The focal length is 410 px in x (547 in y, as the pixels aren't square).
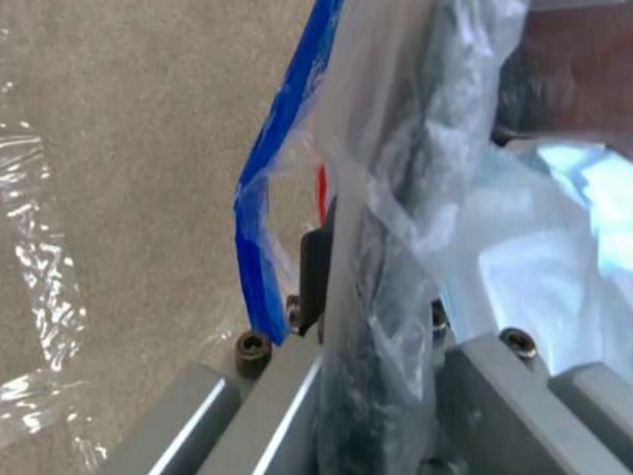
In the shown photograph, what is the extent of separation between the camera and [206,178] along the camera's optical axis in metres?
0.441

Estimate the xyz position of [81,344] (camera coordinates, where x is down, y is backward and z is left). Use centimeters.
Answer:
(8.1, -40.8, 23.7)

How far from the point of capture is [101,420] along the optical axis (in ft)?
1.365

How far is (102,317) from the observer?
0.413 meters

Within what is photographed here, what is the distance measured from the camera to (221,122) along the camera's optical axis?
0.444m

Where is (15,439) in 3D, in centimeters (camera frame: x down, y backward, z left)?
(14.7, -39.3, 29.2)

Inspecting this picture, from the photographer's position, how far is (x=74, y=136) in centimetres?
39.9

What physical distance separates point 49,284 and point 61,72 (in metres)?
0.158

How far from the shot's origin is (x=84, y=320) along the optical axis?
1.339 feet

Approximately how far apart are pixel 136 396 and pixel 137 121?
216 mm

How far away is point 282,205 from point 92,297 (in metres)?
0.212

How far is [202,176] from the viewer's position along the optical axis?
0.440m

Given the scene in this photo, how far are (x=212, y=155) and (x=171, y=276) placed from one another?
0.107m

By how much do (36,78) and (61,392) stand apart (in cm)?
23.3

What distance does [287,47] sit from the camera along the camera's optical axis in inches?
18.45

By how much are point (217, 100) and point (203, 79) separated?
0.022 meters

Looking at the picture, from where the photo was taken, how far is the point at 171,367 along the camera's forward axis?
17.25 inches

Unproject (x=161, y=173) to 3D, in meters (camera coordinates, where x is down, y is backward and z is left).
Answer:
(-0.051, -0.426, 0.164)
